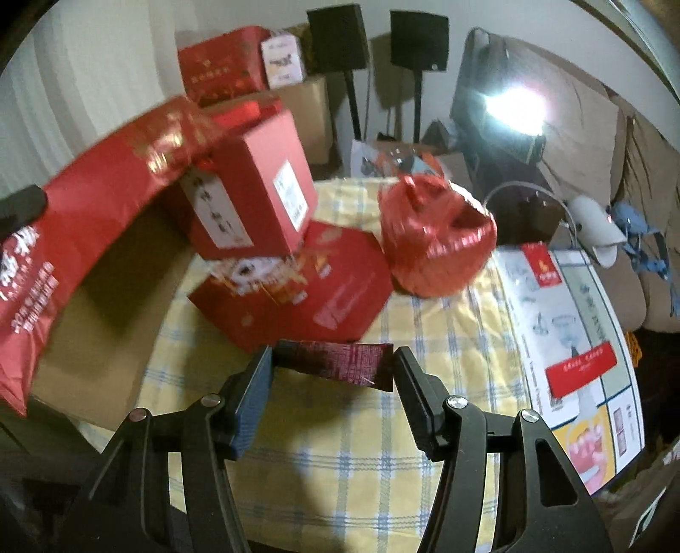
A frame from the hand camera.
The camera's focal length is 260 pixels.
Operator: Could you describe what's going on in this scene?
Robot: A black two-fingered gripper holds a small dark red packet above a table with a yellow checked cloth. Red gift boxes, bags and printed sheets are spread around it. Behind the table are a couch, a bright lamp and two dark panels on stands.
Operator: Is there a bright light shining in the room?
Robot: Yes, a bright white light is glowing in front of the couch.
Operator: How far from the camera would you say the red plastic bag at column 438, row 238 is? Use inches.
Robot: Close to 6.7 inches.
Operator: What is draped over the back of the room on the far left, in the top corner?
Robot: A pale, whitish curtain.
